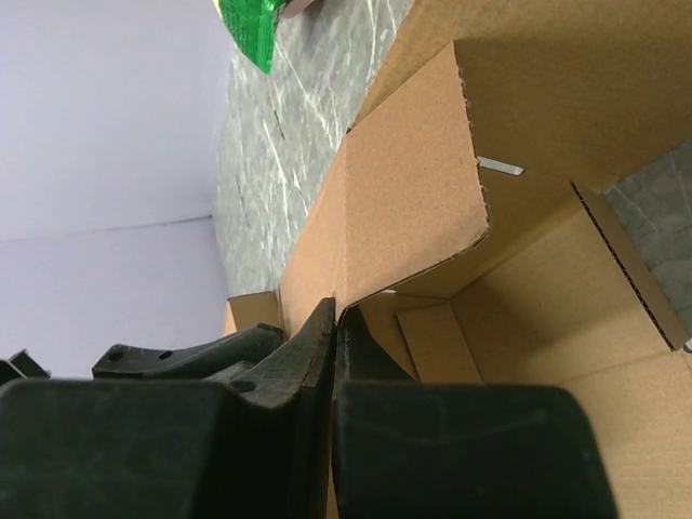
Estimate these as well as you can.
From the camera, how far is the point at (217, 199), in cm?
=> Around 85.7 centimeters.
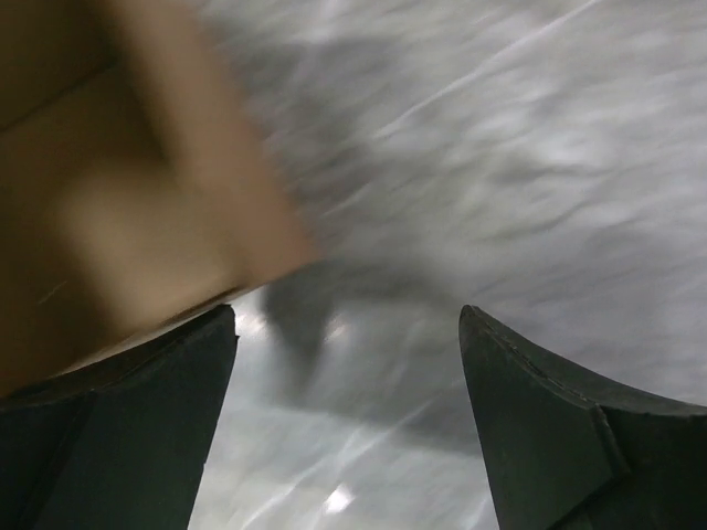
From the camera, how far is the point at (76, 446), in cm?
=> Around 6.8 centimeters.
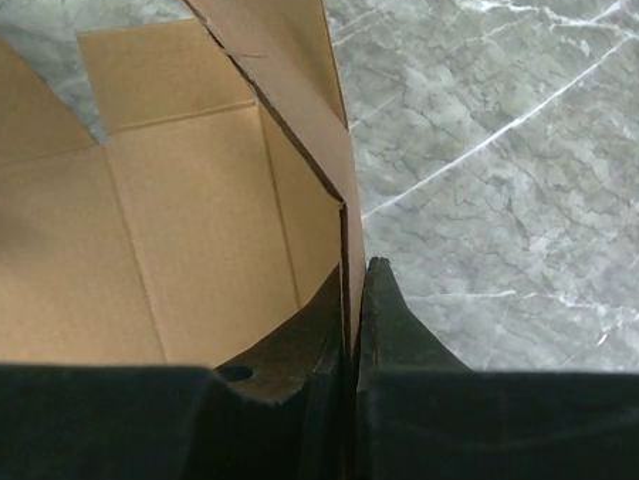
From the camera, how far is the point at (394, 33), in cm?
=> Around 23.6 centimeters.
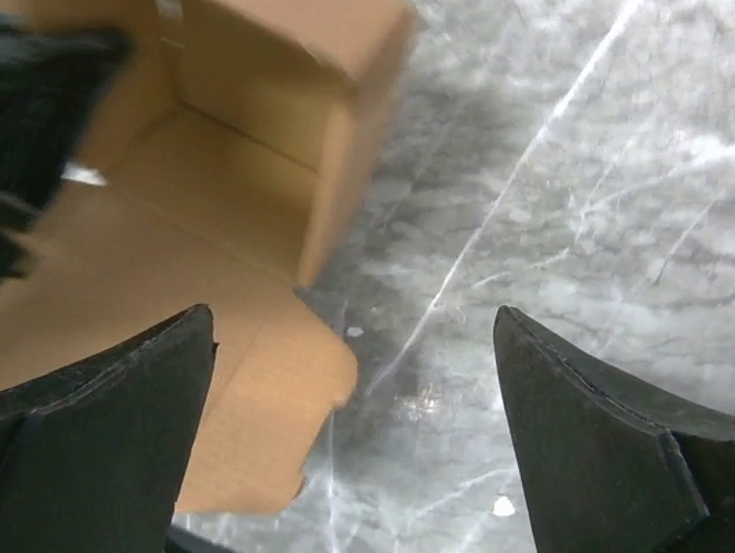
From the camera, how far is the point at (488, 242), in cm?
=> Around 25.3 centimeters.
